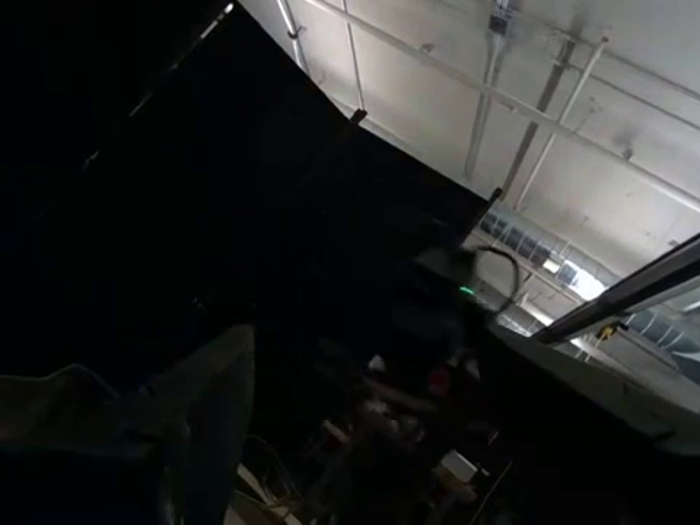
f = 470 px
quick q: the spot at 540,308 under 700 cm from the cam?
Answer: Yes.
